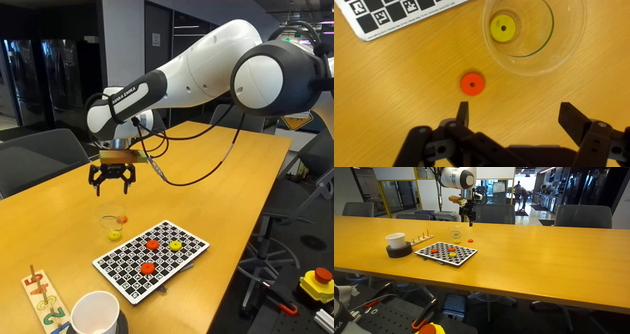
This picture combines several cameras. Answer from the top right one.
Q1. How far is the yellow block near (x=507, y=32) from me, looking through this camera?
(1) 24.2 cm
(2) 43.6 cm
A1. 1

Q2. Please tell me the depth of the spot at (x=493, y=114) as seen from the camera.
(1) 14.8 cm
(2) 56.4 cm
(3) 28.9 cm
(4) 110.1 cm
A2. 3

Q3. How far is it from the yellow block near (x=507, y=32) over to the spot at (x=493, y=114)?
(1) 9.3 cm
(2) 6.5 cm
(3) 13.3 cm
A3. 3

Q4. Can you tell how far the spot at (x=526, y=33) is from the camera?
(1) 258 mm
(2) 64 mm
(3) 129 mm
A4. 1

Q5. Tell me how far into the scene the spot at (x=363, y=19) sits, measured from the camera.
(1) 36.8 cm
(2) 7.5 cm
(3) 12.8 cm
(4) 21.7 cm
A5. 4

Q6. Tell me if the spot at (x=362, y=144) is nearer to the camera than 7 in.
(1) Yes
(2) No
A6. 2

